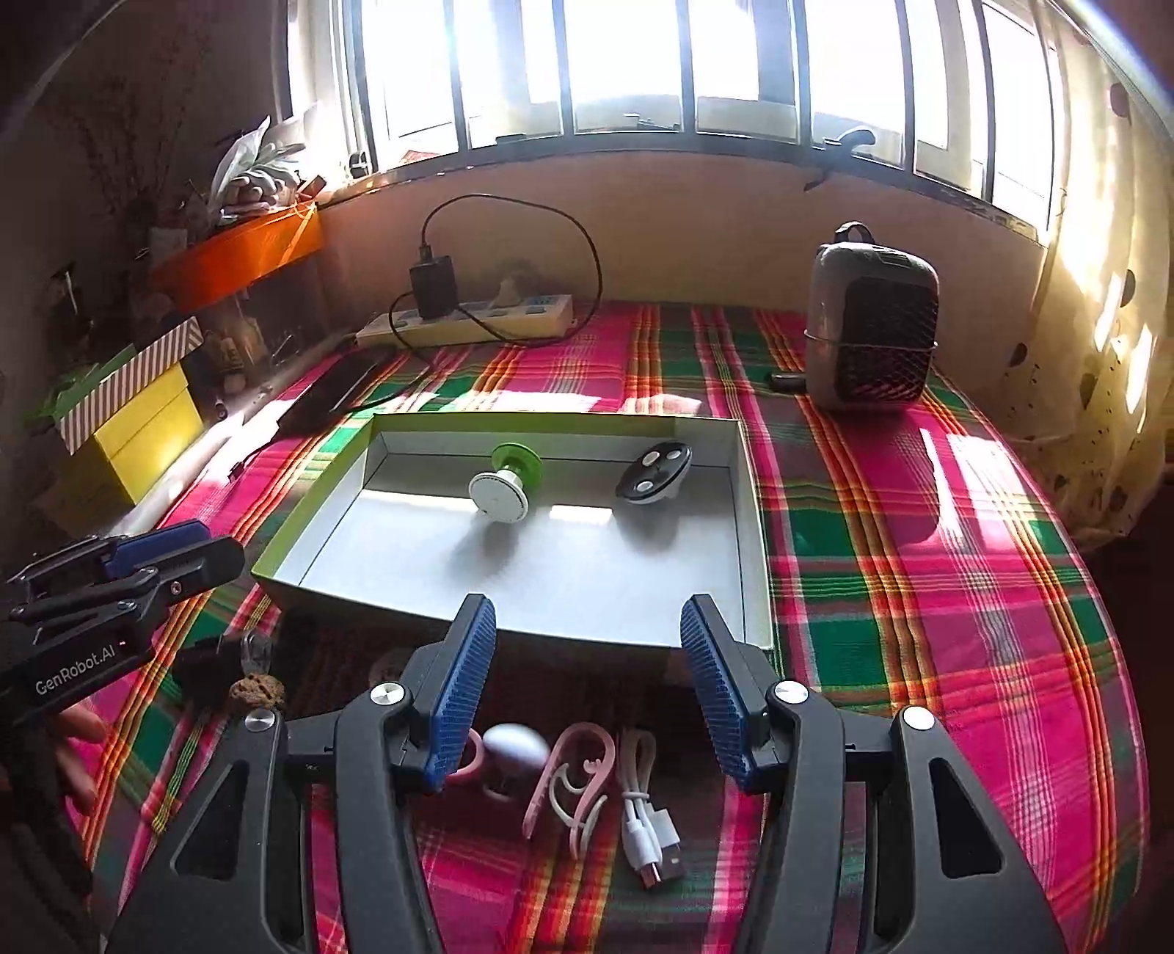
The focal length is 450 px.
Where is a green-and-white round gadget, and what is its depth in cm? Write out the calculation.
Pixel: (499, 492)
Opposite edges: (485, 514), (533, 452)
Span in pixels = sqrt((533 - 485)^2 + (514 - 452)^2) = 78 px
True span ≈ 4.2 cm
Distance from the camera = focal length * true span / span in pixels = 450 * 4.2 / 78 = 24.2 cm
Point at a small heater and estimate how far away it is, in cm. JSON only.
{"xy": [874, 296], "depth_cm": 24.8}
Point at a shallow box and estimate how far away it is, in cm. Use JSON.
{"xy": [385, 534], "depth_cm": 24.8}
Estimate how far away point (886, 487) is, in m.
0.25
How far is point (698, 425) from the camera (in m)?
0.25
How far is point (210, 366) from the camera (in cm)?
46.3
